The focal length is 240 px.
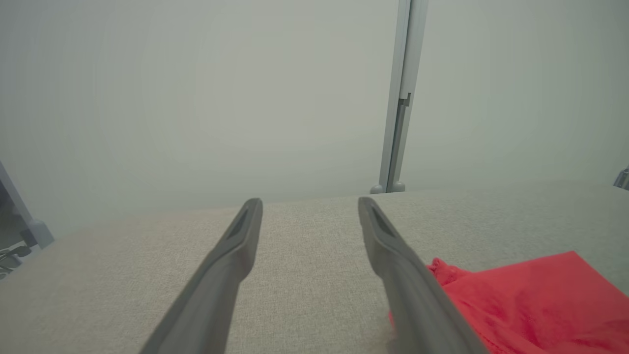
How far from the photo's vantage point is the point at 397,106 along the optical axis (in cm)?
65.8

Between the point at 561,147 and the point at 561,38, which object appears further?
the point at 561,147

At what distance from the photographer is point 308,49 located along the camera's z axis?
1.830 ft

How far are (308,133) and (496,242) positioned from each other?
0.475 m

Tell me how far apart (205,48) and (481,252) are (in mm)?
629

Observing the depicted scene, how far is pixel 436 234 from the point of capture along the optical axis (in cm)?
30.5

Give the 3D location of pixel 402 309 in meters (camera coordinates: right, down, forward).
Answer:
(0.024, 0.034, 0.065)

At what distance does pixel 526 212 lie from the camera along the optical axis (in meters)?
0.353

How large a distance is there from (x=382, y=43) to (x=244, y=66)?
13.14 inches

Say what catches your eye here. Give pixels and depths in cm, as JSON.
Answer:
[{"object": "garment", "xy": [531, 305], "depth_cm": 15.9}]

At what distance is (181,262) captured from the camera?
0.899 ft

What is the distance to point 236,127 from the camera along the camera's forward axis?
1.986ft

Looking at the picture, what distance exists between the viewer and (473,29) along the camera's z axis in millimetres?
590

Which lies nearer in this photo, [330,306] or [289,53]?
[330,306]

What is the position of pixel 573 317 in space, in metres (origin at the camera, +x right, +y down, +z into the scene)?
(0.179, 0.091, 0.154)

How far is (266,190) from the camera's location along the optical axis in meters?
0.693

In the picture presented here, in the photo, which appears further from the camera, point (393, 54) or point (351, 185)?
point (351, 185)

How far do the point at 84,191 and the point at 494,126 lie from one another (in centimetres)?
117.2
